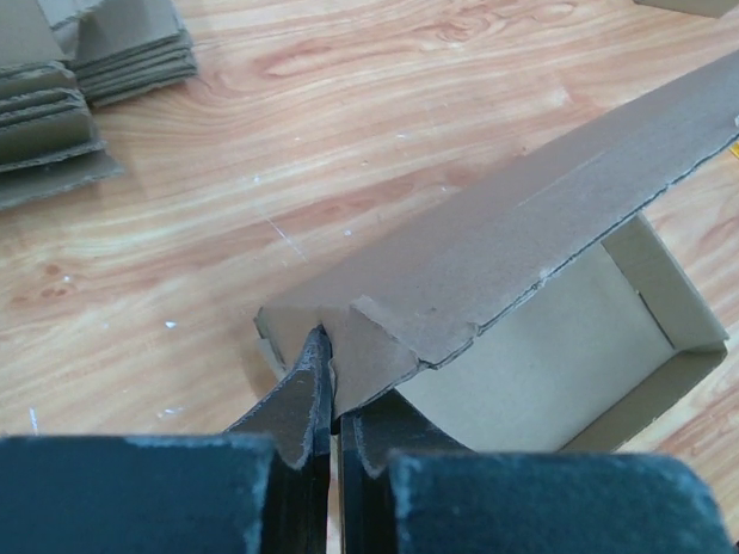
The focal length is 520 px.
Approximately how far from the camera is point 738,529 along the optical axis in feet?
1.014

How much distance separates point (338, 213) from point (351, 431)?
0.703 ft

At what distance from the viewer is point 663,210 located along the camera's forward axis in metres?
0.366

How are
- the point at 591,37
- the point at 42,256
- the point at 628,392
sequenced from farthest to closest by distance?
the point at 591,37, the point at 628,392, the point at 42,256

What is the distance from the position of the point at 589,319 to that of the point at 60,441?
0.292 m

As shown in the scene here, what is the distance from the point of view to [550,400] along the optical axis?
0.272 m

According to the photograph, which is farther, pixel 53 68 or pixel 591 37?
pixel 591 37

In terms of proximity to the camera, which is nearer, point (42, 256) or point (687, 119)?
point (687, 119)

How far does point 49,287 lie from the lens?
0.226 m

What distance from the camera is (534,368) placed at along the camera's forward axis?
0.273m

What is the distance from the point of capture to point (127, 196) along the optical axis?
0.249 m

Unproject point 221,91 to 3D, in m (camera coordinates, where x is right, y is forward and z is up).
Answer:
(-0.082, 0.283, 0.103)

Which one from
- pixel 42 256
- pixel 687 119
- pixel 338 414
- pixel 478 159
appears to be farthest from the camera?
pixel 478 159

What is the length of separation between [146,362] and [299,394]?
0.163m

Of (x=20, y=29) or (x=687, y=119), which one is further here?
(x=20, y=29)

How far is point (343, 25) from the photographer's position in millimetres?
323

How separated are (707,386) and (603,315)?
10.5 centimetres

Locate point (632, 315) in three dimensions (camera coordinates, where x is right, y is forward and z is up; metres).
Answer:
(0.148, 0.298, -0.022)

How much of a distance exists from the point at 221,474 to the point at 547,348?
0.267m

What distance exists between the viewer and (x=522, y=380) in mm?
269

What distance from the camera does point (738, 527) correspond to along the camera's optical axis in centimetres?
31.0

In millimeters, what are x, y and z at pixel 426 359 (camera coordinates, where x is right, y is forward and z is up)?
(9, 82, -13)

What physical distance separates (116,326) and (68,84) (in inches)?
4.14
